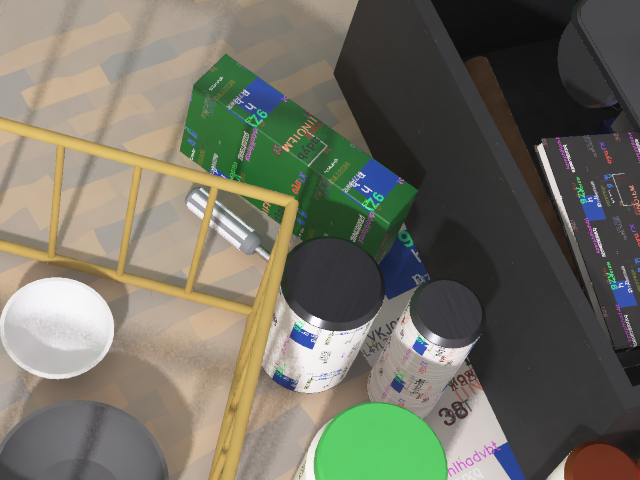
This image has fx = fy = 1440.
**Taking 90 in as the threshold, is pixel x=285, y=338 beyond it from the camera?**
nope

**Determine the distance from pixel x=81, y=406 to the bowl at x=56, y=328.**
3.4 in

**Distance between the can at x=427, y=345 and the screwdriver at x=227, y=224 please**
8.5 in

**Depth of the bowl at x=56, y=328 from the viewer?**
41.0 in

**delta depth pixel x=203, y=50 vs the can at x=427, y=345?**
9.6 in

